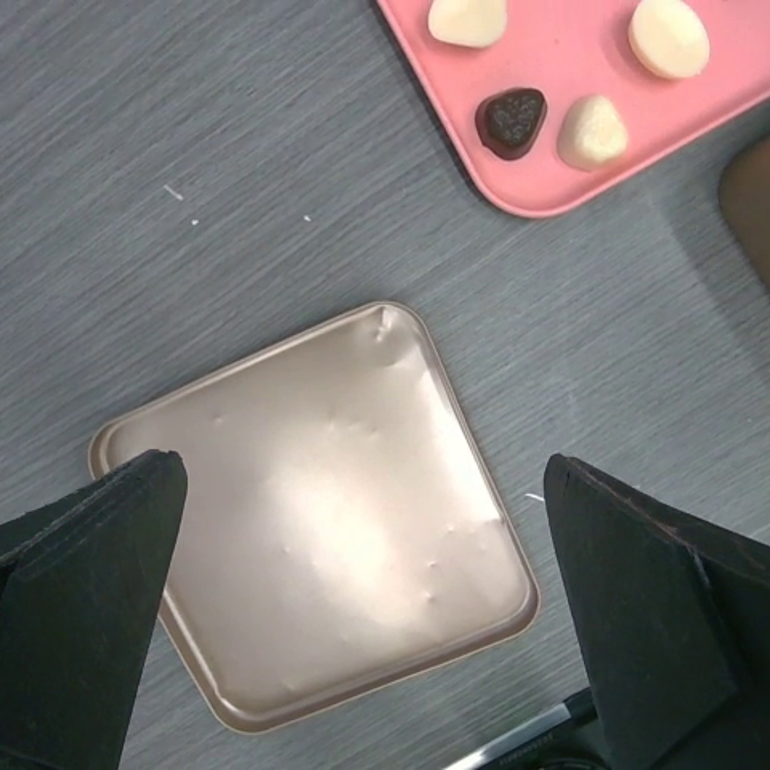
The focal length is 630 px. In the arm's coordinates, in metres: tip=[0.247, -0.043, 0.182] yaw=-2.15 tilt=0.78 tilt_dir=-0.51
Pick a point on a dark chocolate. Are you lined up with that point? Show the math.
Dark chocolate: at (509, 119)
Going straight down, the gripper lands at: (387, 391)
Gap right in the picture ≈ 0.054 m
Gap up in the picture ≈ 0.125 m
Picture right, in the arm's axes = (cos(yaw), sin(yaw)) = (cos(-2.15), sin(-2.15)) = (-0.547, -0.837)
Picture up, in the arm's axes = (-sin(yaw), cos(yaw)) = (0.837, -0.547)
Move = gap right * picture right + gap up * picture up = 0.054 * (-0.547, -0.837) + 0.125 * (0.837, -0.547) = (0.075, -0.114) m
New position = tip + move = (0.247, -0.043) + (0.075, -0.114) = (0.322, -0.157) m
Length of the move = sqrt(0.075^2 + (-0.114)^2) = 0.136 m
Lined up (within 0.02 m)? 0.136 >= 0.02, so no
